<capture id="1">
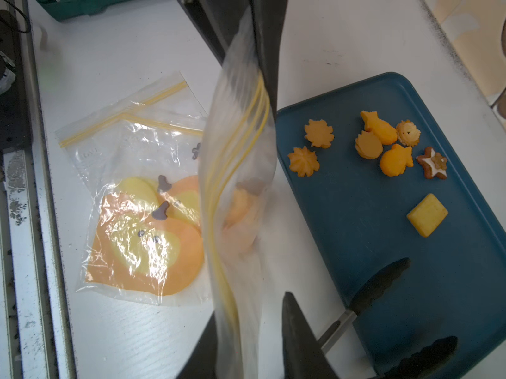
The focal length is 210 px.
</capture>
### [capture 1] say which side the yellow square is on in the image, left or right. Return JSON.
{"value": "right"}

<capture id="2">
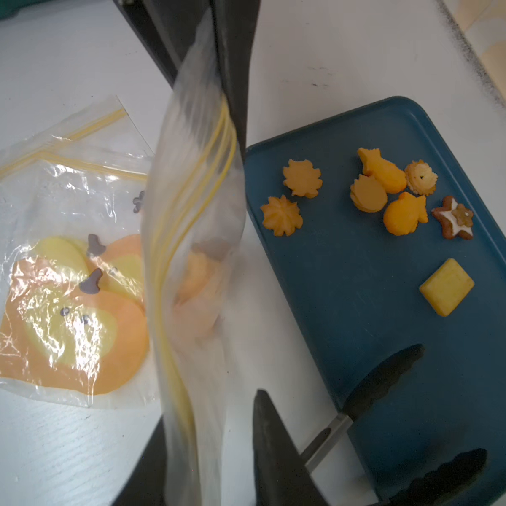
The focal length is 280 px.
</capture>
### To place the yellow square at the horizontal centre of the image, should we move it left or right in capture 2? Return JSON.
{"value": "left"}

